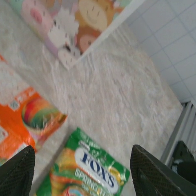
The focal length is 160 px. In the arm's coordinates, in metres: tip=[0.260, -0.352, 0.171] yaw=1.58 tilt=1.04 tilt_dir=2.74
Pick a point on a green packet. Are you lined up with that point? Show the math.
Green packet: at (86, 174)
Spot straight below the gripper: (16, 164)
Gap right in the image ≈ 0.097 m
Gap up in the image ≈ -0.014 m
Image right, in the arm's axes = (cos(yaw), sin(yaw)) = (cos(1.58), sin(1.58)) = (-0.009, 1.000)
Image up, in the arm's axes = (-sin(yaw), cos(yaw)) = (-1.000, -0.009)
Move = gap right × image right + gap up × image up = 0.097 × (-0.009, 1.000) + (-0.014) × (-1.000, -0.009) = (0.013, 0.097) m
New position = tip + move = (0.260, -0.352) + (0.013, 0.097) = (0.273, -0.255) m
Length of the move = √(0.013² + 0.097²) = 0.098 m
Lined up (within 0.02 m)? 0.098 ≥ 0.02, so no
